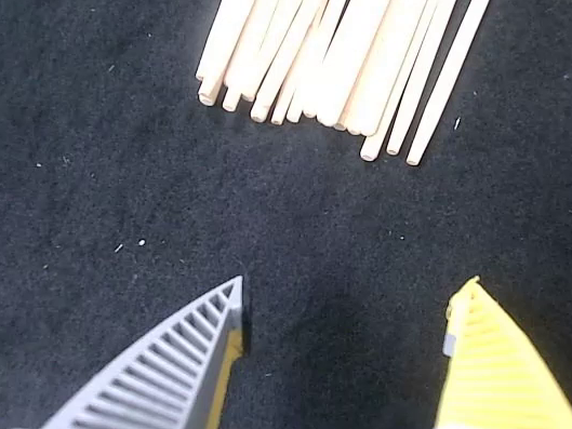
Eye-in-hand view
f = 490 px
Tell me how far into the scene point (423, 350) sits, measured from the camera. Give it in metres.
0.145 m.
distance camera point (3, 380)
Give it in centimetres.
15.3 cm.
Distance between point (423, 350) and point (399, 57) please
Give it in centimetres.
9.5 cm.
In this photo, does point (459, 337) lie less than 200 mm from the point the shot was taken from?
Yes.
